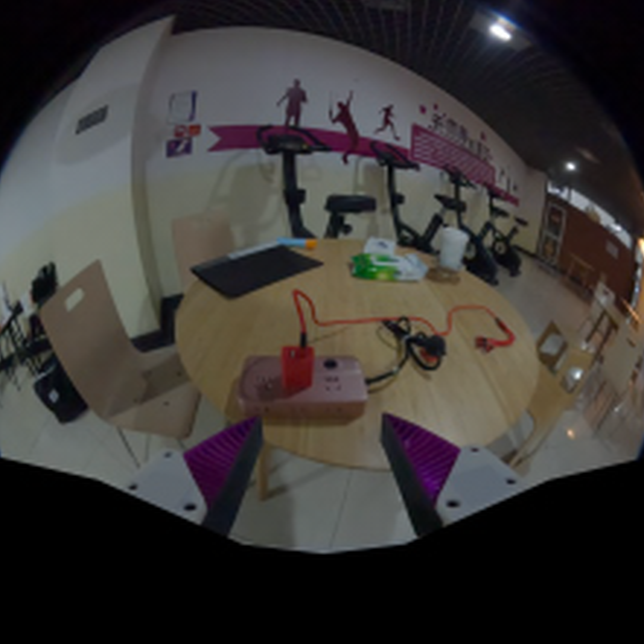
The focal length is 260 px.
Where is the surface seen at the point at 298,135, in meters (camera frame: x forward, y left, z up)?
(1.638, 0.190, 1.503)

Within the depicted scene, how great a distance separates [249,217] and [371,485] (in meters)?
2.080

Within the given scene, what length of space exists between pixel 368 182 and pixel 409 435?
2736mm

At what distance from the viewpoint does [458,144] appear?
8.624ft

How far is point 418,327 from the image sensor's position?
483 mm

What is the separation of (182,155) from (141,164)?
35.4cm

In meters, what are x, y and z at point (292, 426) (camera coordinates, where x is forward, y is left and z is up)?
(0.288, 0.035, -0.126)

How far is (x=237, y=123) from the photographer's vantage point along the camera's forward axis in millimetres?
1460

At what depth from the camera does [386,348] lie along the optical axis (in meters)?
0.427

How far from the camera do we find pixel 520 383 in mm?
349

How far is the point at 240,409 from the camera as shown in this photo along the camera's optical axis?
30.1 centimetres

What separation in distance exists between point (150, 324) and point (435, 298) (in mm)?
1716

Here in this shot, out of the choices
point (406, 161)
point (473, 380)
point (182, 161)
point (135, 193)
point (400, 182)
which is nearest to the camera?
point (473, 380)

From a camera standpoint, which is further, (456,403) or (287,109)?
(287,109)

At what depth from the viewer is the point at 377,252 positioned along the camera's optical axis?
2.570ft

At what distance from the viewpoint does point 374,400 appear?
32.9 centimetres

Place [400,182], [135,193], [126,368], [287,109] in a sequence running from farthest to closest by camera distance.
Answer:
[400,182] > [287,109] > [135,193] > [126,368]

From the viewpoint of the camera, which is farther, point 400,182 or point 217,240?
point 400,182

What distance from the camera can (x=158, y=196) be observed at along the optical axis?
1.473 metres

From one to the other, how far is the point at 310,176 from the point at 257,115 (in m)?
0.777

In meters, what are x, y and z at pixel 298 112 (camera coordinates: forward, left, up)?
(1.621, 0.205, 1.813)

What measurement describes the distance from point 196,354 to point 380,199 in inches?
105.91

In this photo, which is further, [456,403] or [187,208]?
[187,208]
